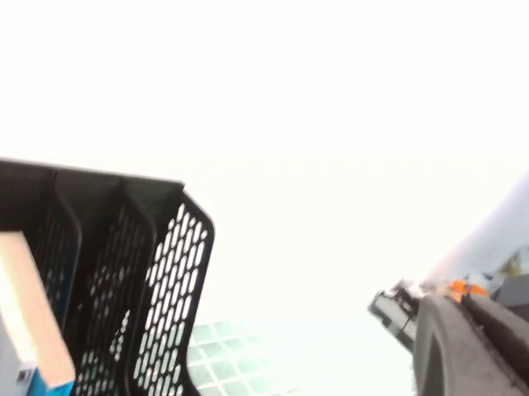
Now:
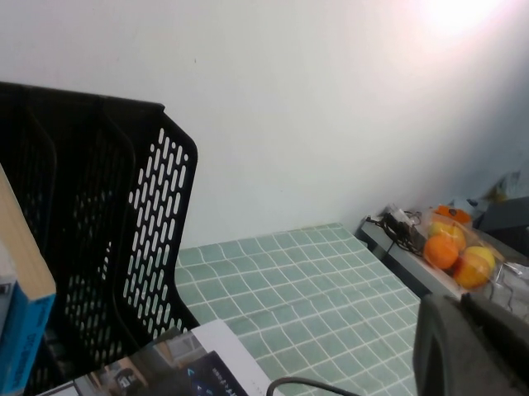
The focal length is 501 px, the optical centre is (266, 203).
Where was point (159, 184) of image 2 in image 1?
[177, 260]
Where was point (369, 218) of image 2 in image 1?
[383, 293]
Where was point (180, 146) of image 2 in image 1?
[199, 222]
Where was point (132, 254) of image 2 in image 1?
[145, 332]
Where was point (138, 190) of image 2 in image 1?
[155, 266]
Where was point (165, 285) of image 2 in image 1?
[178, 366]
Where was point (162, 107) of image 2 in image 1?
[182, 185]
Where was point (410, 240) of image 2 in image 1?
hidden
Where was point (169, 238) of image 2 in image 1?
[184, 316]
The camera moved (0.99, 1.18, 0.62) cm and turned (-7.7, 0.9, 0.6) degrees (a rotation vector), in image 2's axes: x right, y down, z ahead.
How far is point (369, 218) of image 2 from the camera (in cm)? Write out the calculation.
Match in image 1: (383, 293)
Lens distortion: small
Without the rotation = (383, 293) rotated by (7.7, -0.9, -0.6) degrees = (374, 223)
Shift in x = 374 - 369 = 5 px, too small to triangulate
Estimated depth ≈ 112.2 cm
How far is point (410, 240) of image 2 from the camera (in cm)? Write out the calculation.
Match in image 1: hidden, so can't triangulate
Estimated depth ≈ 108.1 cm
